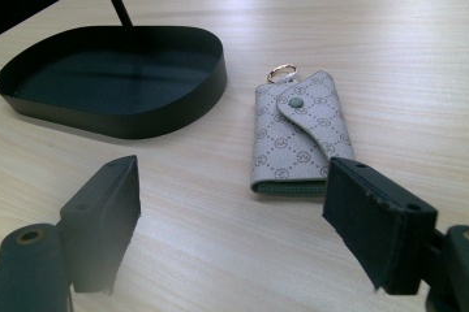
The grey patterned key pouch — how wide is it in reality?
The grey patterned key pouch has a width of 6.1 cm.
